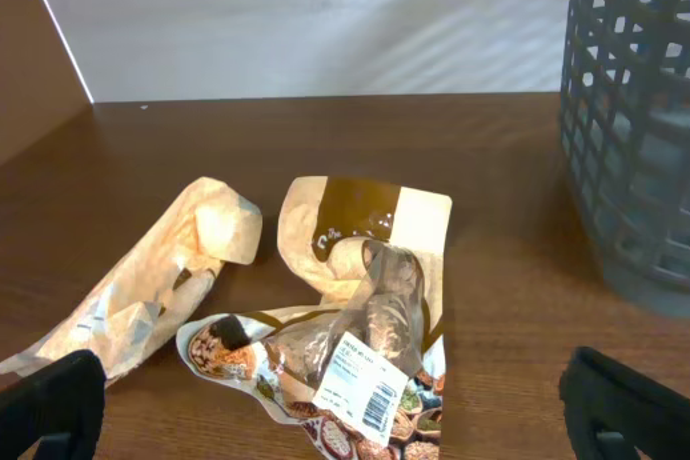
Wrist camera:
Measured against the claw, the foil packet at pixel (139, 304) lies left.
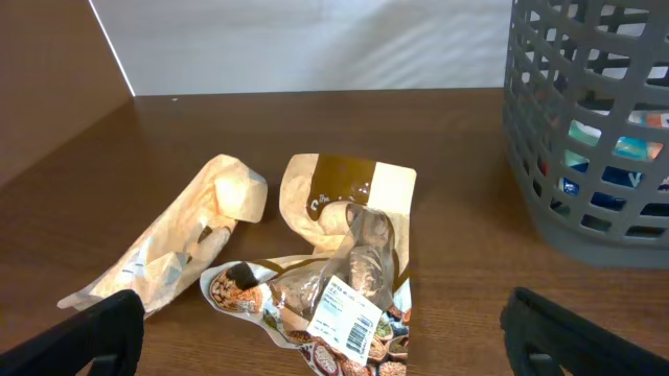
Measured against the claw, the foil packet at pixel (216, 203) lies left.
